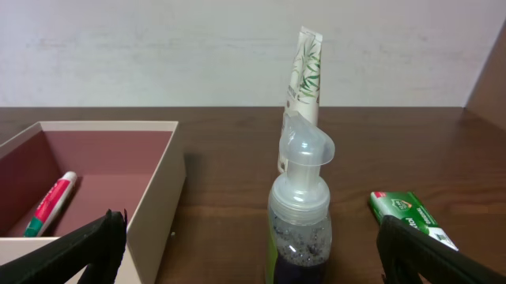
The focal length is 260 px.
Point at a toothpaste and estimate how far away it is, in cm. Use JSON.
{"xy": [50, 206], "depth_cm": 30.3}
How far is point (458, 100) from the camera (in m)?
0.621
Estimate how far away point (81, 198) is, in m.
0.343
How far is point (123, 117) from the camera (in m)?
0.565
